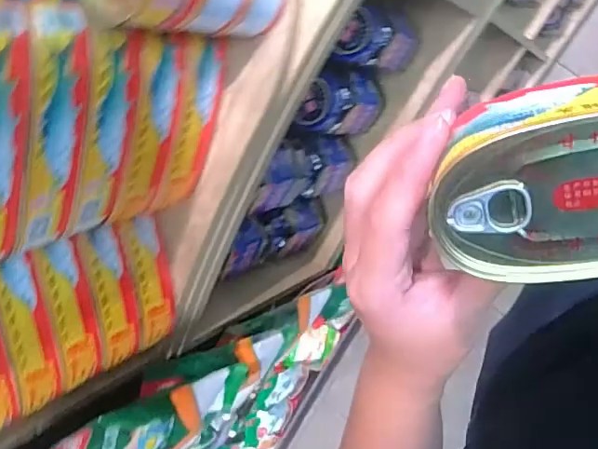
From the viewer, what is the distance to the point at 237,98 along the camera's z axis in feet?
1.323

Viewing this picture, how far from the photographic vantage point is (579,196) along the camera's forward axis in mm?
198

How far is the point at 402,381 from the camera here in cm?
29.3

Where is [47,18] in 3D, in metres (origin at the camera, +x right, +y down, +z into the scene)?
(-0.140, -0.106, 0.270)

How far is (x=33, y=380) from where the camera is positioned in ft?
1.146

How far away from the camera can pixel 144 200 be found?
389mm

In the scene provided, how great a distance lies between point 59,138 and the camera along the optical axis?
0.968 feet

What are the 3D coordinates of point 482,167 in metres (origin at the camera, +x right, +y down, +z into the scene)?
(0.066, -0.021, 0.201)

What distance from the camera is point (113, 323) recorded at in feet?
1.356

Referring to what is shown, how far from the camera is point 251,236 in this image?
2.003ft

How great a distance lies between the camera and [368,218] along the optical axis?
24.2cm
